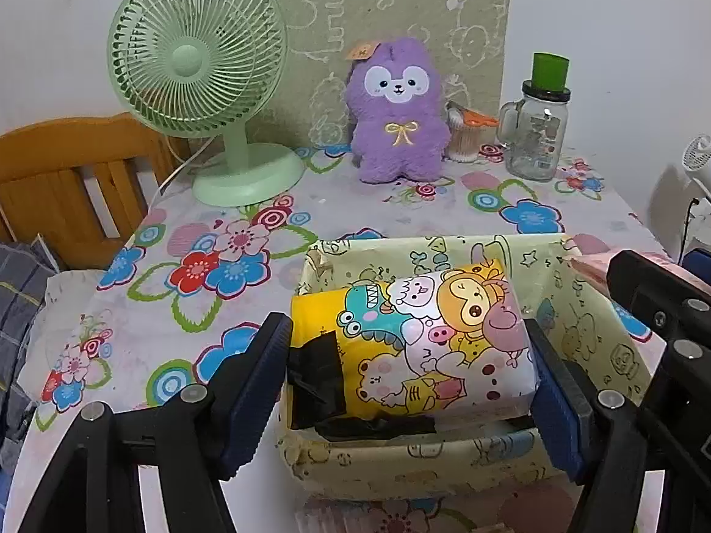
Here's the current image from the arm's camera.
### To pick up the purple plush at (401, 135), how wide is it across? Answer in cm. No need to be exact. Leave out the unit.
12

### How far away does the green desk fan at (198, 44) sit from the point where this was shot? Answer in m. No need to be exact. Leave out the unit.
0.31

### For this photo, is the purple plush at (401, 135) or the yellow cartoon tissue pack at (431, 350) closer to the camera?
yellow cartoon tissue pack

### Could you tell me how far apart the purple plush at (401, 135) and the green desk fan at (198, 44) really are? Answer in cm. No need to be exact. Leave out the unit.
28

